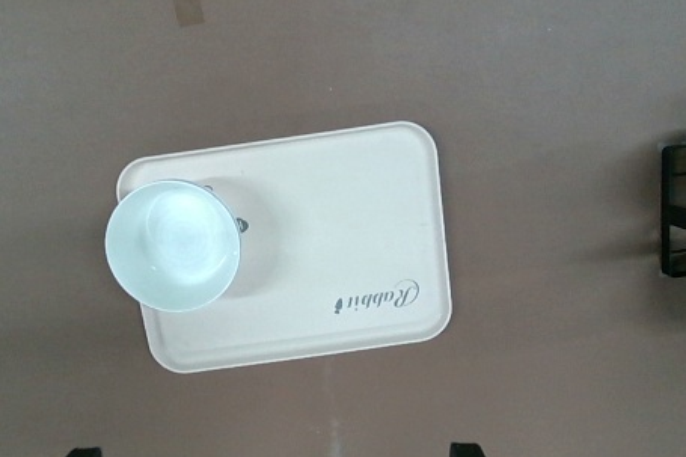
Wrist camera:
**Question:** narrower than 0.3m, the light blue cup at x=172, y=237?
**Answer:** Yes

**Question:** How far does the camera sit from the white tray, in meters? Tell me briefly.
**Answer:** That's 0.583m.

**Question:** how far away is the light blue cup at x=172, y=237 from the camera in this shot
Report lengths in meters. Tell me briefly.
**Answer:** About 0.555m from the camera.

